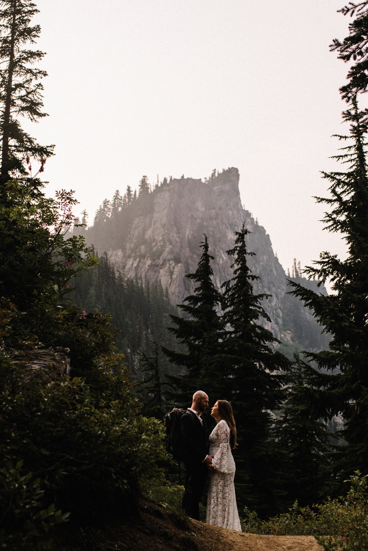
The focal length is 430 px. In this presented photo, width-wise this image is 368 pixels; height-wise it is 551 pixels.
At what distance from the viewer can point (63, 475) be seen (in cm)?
355

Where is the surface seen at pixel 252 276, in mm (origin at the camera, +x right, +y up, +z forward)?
(3066, -61, 19057)

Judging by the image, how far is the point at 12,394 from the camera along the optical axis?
3.49m

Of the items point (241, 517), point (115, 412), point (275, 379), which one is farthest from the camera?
point (275, 379)

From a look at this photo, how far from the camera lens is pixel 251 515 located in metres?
9.80

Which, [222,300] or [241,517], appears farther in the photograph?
[222,300]

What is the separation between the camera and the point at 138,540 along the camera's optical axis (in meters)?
4.23

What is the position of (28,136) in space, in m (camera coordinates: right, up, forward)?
(-6.15, 5.50, 17.66)

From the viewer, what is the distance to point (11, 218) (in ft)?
22.7

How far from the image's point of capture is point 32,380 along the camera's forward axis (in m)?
3.73

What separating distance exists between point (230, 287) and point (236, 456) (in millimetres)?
7018

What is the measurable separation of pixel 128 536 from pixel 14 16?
2018 centimetres

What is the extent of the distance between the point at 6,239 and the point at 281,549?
5912 millimetres

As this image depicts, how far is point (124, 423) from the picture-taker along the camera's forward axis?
166 inches

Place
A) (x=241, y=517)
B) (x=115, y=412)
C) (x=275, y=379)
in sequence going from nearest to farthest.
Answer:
(x=115, y=412) → (x=241, y=517) → (x=275, y=379)

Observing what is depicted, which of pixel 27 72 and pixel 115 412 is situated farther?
pixel 27 72

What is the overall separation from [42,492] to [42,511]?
0.11 meters

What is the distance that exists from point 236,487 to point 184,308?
7903 mm

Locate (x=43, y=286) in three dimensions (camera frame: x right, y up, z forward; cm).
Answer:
(-216, -18, 679)

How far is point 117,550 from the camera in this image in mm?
3815

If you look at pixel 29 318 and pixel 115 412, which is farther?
pixel 29 318

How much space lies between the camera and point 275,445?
16.5 meters

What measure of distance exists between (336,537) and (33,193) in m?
6.89
